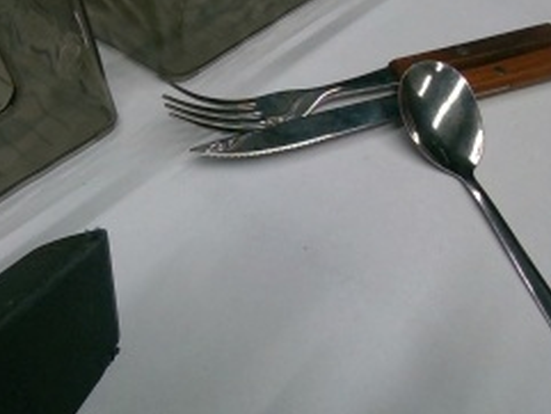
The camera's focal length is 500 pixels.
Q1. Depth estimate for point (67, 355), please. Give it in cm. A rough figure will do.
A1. about 7 cm

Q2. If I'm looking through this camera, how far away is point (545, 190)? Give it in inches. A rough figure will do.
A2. about 7 in

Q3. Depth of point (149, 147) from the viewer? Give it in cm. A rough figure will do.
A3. about 20 cm

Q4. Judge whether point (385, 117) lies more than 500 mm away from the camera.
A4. nope

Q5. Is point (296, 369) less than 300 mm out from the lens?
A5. yep

